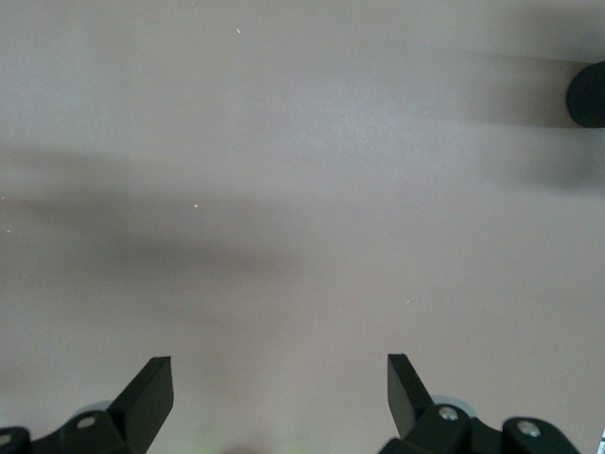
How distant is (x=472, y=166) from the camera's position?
1.911ft

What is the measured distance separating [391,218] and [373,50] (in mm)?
259

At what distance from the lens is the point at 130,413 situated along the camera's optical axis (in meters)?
0.115

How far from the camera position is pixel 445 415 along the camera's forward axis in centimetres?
10.3

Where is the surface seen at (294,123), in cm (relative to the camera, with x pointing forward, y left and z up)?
(57.1, 1.6, 16.4)

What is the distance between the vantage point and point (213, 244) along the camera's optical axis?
1.998ft

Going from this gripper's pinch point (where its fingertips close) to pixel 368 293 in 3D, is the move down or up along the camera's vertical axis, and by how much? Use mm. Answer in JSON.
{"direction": "down", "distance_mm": 52}

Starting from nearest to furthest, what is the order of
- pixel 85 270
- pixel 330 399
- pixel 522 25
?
1. pixel 522 25
2. pixel 85 270
3. pixel 330 399

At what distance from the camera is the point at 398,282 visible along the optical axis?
0.621 m

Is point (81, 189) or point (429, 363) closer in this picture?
point (81, 189)

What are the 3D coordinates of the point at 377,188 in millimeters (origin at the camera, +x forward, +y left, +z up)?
(590, -117, 64)

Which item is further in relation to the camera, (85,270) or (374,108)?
(85,270)

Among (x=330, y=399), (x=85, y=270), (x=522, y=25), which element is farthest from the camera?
(x=330, y=399)

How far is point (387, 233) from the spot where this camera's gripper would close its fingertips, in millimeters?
467

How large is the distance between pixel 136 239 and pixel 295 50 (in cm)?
39.6

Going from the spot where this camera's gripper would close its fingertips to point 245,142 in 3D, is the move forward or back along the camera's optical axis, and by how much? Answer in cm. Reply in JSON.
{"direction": "forward", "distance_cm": 41.3}

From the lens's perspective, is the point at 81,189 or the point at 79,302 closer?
the point at 81,189

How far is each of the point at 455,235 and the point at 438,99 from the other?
8.59 inches

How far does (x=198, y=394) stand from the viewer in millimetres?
665

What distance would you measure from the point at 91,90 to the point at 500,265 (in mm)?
718

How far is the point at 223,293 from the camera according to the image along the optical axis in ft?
2.054

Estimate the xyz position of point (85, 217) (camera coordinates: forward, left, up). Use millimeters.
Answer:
(601, 363, 19)

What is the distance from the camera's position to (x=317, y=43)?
1.797ft

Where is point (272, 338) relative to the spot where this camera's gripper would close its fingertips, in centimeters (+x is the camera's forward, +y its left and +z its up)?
(47.8, 4.6, -13.3)

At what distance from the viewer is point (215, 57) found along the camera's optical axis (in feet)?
1.811

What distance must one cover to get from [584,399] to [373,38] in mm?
734

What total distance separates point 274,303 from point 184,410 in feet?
0.892
